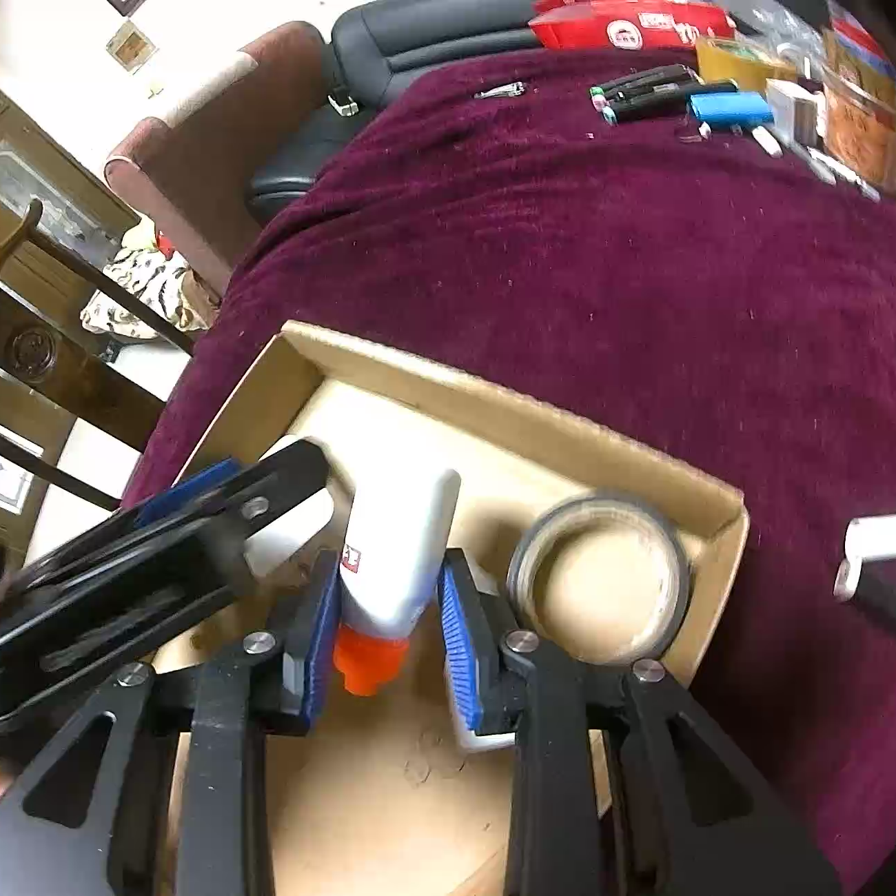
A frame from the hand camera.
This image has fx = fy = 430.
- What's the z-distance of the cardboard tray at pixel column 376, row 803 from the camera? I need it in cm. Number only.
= 11.8
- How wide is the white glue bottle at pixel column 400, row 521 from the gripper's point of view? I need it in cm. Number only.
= 2.6
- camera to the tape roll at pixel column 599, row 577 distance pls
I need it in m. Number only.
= 0.123
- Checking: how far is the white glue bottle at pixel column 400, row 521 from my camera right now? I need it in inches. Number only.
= 4.0
